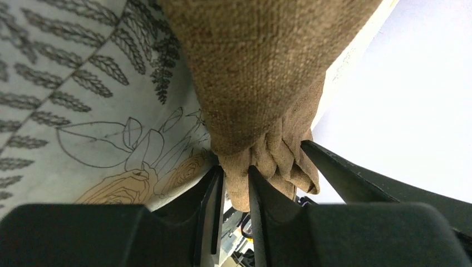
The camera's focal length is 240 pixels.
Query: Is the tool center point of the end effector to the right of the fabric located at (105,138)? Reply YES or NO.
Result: YES
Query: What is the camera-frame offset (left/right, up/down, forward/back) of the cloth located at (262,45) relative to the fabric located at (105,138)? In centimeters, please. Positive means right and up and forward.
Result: 3.9, 2.0, -1.0
